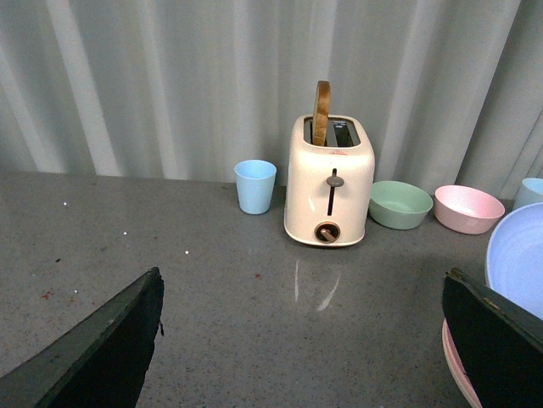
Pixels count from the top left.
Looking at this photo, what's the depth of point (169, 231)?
Around 59.4 cm
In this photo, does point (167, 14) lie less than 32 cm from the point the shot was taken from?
No
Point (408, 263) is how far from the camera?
Around 53.8 cm
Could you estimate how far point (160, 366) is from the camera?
Around 37.7 cm
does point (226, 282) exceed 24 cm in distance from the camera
Yes
